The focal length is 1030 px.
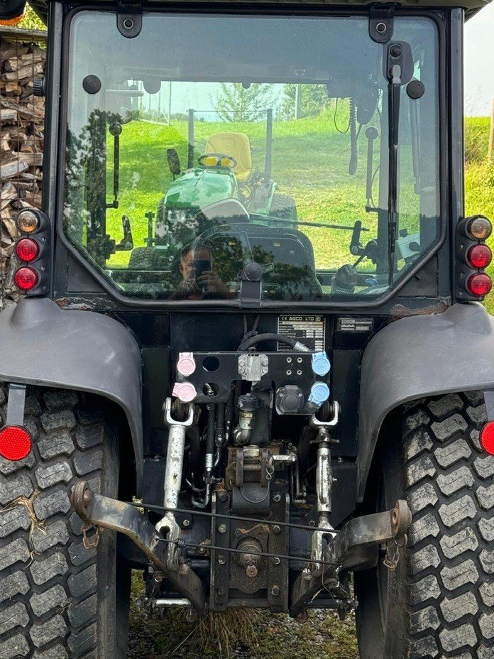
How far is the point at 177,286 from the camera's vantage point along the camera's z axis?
322cm

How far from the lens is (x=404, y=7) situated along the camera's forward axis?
3.17 m

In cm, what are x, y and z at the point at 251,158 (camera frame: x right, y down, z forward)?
(1, -54, 324)

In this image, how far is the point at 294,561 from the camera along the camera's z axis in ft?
10.7

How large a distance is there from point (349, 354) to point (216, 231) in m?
0.57

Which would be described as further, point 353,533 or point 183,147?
point 183,147

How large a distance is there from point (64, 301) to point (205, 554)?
91cm

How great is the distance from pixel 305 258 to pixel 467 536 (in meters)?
0.99

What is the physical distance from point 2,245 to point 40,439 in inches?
278

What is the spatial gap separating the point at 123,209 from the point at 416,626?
153 centimetres

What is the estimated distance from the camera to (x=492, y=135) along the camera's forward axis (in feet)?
59.3

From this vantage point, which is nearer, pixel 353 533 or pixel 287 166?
pixel 353 533

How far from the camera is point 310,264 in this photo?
3.24 metres

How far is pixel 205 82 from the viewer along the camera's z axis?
126 inches

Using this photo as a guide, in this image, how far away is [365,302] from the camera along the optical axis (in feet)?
10.6

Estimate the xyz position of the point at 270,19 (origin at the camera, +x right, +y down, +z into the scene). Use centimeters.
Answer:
(7, -95, 316)

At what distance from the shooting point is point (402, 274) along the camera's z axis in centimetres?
324

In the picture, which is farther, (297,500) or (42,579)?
(297,500)

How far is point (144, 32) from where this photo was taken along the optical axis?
3162mm

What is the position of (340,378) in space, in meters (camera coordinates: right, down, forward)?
(0.30, 0.15, 3.28)

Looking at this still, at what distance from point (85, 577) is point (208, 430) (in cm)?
63
